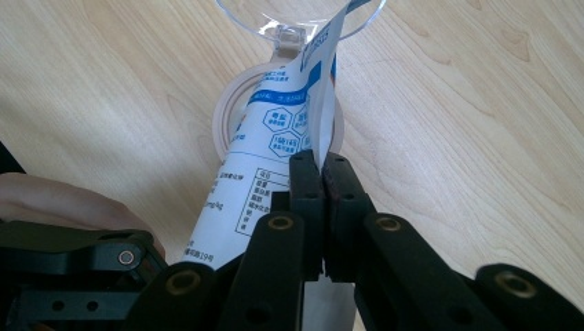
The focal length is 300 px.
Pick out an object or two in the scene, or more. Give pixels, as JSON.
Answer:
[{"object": "clear lid", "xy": [296, 21]}]

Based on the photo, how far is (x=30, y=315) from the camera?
0.097 metres

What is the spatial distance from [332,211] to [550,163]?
0.306 meters

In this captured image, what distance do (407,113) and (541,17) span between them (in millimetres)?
162

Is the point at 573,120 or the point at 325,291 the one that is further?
the point at 573,120

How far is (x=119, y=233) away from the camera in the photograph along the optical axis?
109 mm

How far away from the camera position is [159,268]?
11.3cm

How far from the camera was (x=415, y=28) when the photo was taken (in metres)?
0.279

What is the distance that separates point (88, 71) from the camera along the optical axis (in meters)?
0.267

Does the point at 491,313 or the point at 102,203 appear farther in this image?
the point at 102,203

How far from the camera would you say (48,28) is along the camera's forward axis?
0.267 meters

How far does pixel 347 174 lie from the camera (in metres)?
0.094

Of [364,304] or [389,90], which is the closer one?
[364,304]

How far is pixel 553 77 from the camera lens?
0.927 ft

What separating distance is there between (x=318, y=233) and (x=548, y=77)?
1.073ft

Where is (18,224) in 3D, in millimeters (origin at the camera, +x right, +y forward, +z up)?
(-105, 115, -23)

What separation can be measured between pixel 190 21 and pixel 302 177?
0.244 m

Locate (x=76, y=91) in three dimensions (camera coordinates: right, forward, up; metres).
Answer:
(-0.192, 0.266, 0.066)
